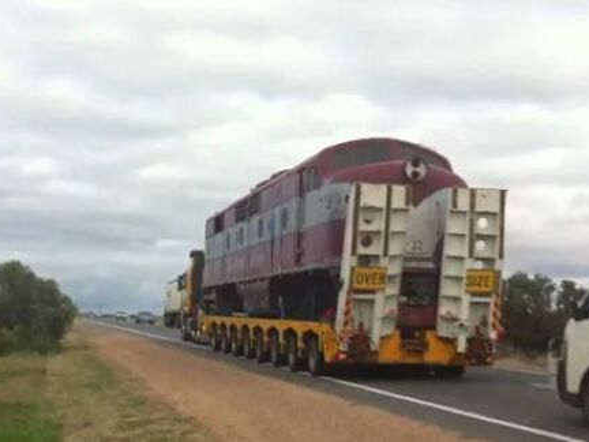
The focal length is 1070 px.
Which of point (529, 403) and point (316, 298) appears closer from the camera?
point (529, 403)

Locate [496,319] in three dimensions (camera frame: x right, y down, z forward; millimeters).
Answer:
(4144, 2024, 21914)

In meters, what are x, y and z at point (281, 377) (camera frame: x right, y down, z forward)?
(-0.28, 3.42, 23.31)

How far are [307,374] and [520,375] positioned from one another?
15.9 ft

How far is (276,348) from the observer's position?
27.3 meters

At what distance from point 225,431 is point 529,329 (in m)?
22.9

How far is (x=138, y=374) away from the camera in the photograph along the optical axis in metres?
24.5

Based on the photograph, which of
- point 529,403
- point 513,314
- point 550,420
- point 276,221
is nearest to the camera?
point 550,420

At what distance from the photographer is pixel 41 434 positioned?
13.9 metres

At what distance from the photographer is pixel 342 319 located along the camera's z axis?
21184 mm

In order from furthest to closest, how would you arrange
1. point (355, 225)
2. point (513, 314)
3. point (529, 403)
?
point (513, 314) → point (355, 225) → point (529, 403)

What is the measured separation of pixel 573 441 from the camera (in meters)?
12.2

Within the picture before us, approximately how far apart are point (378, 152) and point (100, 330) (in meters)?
49.4

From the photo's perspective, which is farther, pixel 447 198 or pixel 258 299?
pixel 258 299

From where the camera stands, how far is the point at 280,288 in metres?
27.4

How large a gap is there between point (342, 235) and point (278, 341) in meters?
6.12

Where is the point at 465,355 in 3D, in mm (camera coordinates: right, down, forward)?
(3502, 2750, 21899)

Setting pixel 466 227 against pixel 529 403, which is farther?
pixel 466 227

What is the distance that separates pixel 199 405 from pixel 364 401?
8.85 feet

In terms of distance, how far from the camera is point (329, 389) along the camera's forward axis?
19.8 m

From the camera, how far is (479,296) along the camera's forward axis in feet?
71.4

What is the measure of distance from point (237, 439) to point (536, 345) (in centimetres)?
2331

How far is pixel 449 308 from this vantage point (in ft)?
71.2
